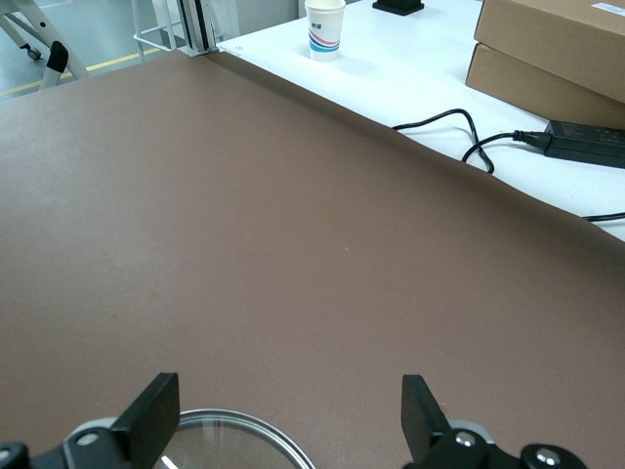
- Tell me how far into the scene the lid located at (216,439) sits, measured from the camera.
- about 9.8 in
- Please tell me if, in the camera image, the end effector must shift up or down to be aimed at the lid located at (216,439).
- down
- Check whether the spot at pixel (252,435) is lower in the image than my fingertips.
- yes
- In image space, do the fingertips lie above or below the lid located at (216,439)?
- above
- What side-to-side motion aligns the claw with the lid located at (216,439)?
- left 2.2 in
